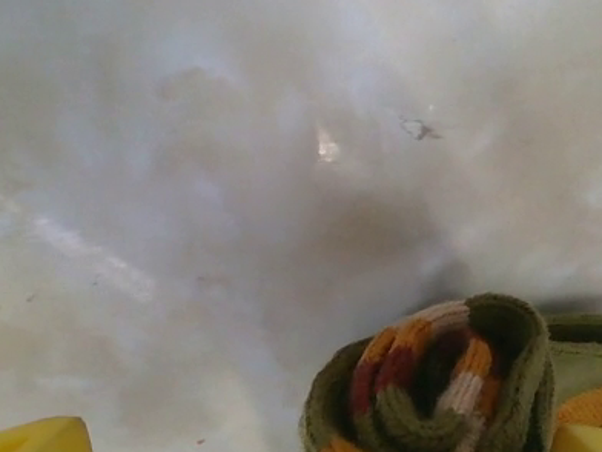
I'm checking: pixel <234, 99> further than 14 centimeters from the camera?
Nope

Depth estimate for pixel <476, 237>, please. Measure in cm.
Seen from the camera, pixel <476, 237> lies at a depth of 13.0 centimeters.

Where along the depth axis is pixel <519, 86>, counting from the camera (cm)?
From the viewpoint of this photo, pixel <519, 86> is 11.1 centimeters away.

